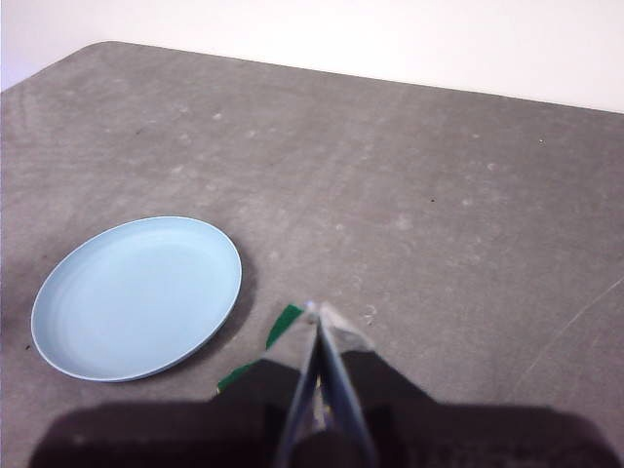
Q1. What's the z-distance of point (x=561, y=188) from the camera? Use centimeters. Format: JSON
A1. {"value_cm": 55}

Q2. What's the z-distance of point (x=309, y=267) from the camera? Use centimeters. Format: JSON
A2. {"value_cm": 48}

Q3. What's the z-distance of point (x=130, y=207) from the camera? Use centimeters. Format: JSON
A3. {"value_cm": 56}

